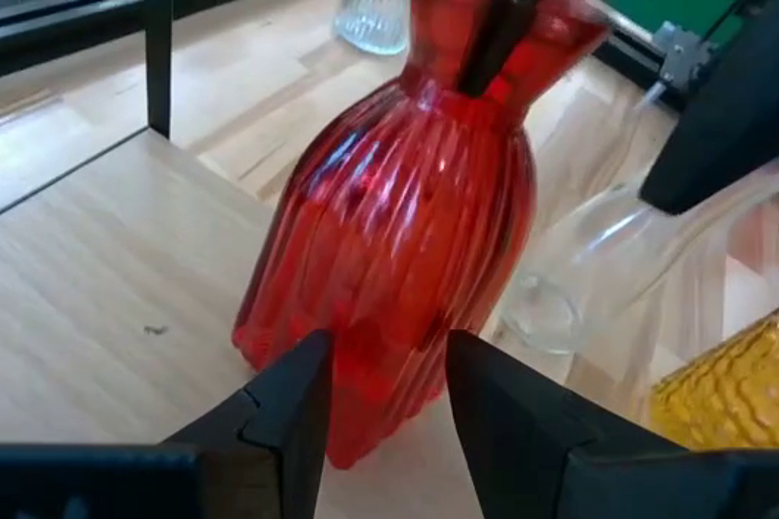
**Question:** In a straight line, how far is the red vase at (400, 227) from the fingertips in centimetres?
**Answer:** Around 3.1 centimetres to the red vase at (400, 227).

